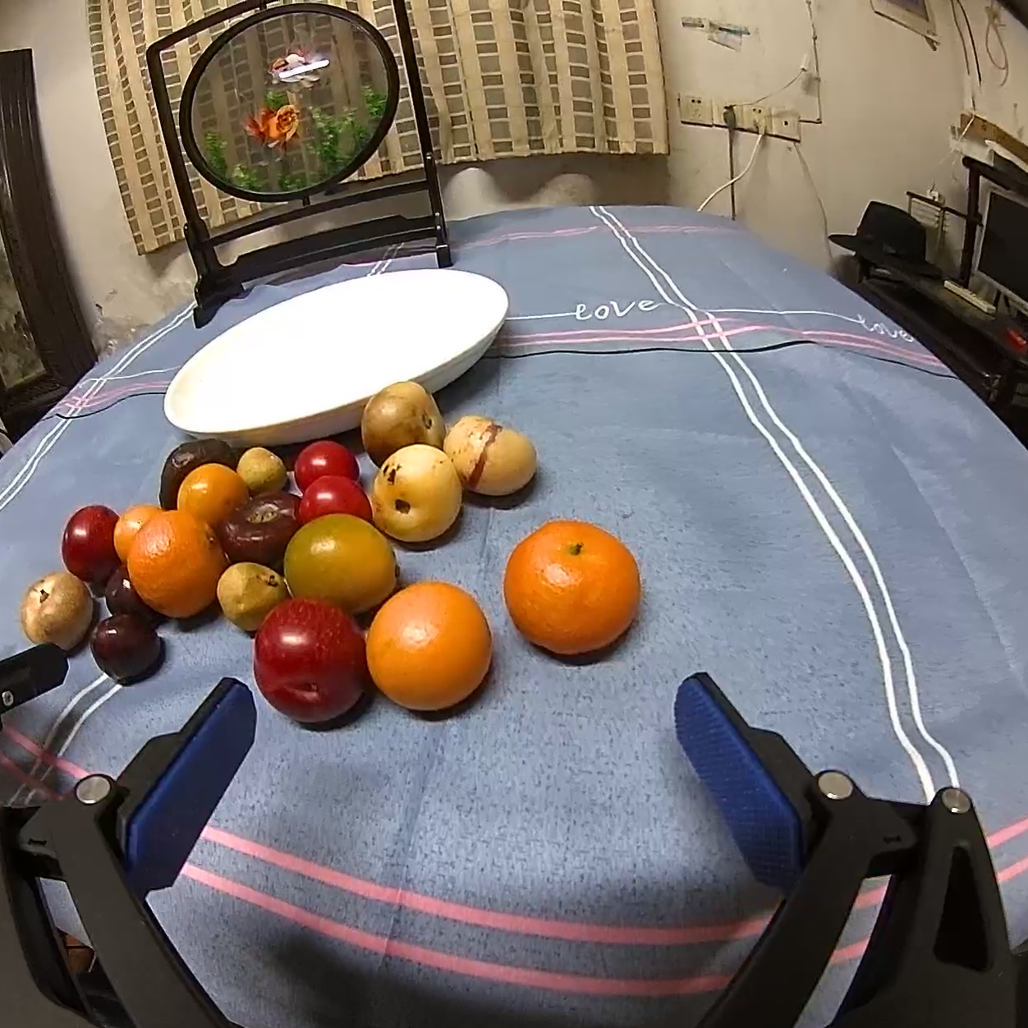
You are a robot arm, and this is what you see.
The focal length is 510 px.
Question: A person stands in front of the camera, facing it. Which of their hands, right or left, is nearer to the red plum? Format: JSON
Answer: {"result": "right"}

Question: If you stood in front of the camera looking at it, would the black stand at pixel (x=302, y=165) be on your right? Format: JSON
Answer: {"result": "yes"}

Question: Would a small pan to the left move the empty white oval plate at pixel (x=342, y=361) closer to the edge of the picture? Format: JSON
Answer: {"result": "no"}

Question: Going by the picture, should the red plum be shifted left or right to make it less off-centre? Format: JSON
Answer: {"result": "right"}

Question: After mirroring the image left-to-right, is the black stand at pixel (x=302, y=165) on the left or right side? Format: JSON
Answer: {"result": "right"}

